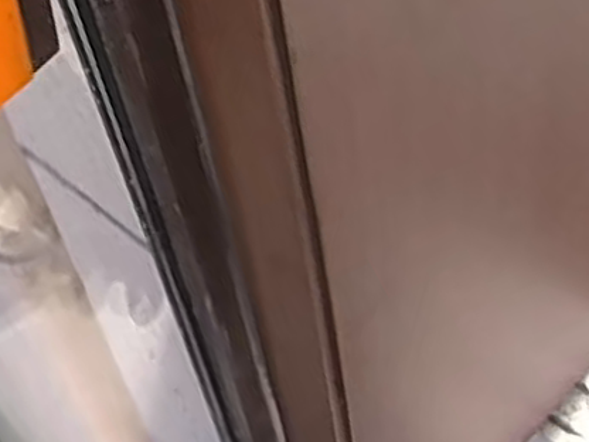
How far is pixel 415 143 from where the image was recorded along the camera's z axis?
1.635ft

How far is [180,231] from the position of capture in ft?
1.653

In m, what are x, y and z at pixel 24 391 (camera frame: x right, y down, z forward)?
(-0.274, 0.173, 0.961)

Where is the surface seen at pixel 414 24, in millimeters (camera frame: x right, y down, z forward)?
(60, -98, 433)

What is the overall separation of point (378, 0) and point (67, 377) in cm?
66.9

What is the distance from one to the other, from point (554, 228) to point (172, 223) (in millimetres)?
381

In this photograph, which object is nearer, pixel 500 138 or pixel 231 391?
pixel 500 138

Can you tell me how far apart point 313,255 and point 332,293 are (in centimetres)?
3.5

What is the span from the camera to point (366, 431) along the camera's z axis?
645 mm

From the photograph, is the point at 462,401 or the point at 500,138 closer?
the point at 500,138

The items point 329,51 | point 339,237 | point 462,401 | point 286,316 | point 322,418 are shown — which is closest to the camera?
point 329,51

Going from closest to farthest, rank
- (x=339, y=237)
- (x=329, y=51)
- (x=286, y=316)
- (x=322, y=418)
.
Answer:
(x=329, y=51), (x=339, y=237), (x=286, y=316), (x=322, y=418)

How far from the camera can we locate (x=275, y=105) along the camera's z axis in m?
0.402

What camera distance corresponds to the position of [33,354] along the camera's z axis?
963 mm

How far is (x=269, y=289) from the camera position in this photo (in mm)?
534

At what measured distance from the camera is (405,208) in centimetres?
53.1

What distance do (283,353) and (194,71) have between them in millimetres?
223

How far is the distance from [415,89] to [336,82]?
0.069m

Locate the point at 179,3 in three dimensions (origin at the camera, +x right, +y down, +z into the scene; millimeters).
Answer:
(-52, -99, 402)

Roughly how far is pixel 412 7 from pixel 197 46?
0.106 metres

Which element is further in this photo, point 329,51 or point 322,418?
point 322,418

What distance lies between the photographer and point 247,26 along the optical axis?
0.377m

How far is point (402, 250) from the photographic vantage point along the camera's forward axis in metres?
0.550
